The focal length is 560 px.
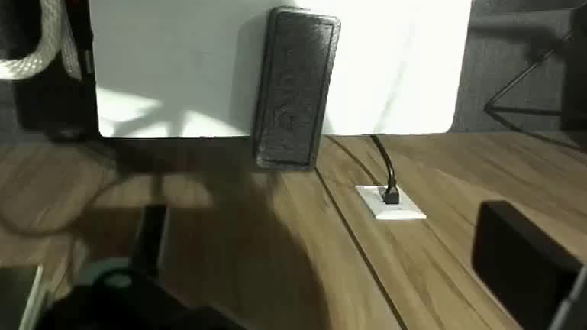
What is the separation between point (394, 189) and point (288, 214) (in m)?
0.22

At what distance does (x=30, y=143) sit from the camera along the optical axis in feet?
4.39

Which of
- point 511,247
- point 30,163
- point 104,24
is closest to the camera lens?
point 511,247

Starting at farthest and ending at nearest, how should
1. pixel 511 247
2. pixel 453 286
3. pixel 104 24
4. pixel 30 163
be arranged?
1. pixel 30 163
2. pixel 453 286
3. pixel 104 24
4. pixel 511 247

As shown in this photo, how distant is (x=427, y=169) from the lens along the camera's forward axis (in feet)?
4.20

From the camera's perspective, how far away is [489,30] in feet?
5.04

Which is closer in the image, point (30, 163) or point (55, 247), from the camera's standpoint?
point (55, 247)

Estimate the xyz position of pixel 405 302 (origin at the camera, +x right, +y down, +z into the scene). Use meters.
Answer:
(0.146, 0.183, 0.766)

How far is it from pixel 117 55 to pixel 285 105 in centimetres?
14.2

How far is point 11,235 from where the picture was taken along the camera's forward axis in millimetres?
877

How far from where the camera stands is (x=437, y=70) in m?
0.47

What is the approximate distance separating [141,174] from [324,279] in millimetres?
531

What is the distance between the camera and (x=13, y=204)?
3.265ft

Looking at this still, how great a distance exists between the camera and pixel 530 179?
1243 mm

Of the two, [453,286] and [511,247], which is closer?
[511,247]

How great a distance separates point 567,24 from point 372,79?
128.9 cm

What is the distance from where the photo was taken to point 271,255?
2.852 ft

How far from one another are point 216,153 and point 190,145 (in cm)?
8.5

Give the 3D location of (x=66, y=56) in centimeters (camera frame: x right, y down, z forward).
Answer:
(-19.5, -9.4, 46.1)

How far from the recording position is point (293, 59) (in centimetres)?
44.6

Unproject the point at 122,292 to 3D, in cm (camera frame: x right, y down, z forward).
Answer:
(-3.3, 2.5, 10.6)

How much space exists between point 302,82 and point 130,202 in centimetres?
68.1
